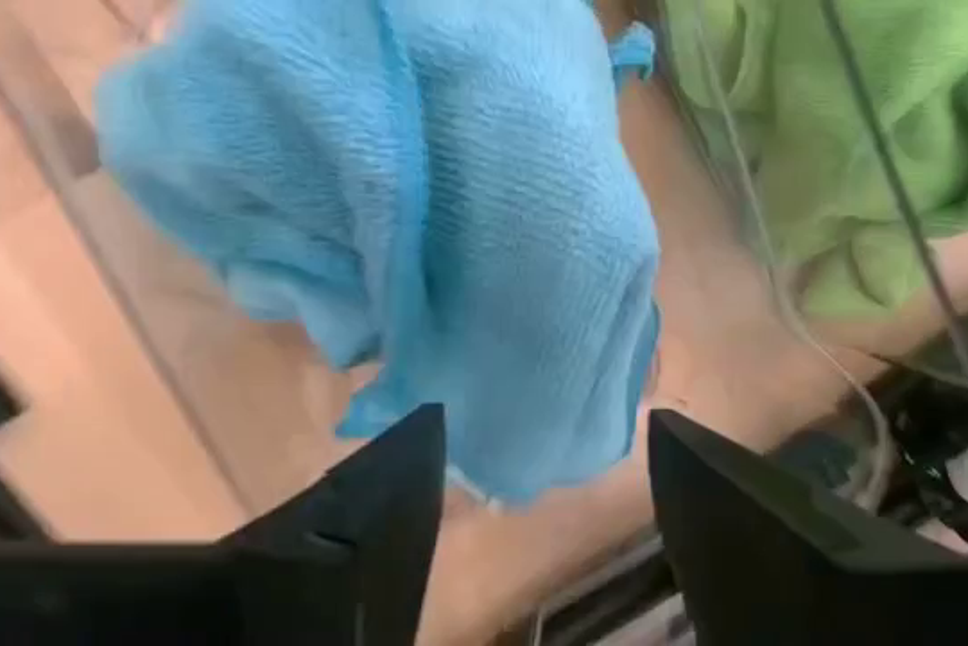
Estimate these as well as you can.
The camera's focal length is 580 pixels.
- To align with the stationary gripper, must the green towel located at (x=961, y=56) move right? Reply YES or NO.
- NO.
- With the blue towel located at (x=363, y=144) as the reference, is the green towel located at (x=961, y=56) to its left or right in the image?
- Right.
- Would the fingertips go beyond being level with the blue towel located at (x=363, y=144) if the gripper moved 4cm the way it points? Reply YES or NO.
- YES.
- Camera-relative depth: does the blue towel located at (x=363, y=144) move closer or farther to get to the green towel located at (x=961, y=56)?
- Farther.
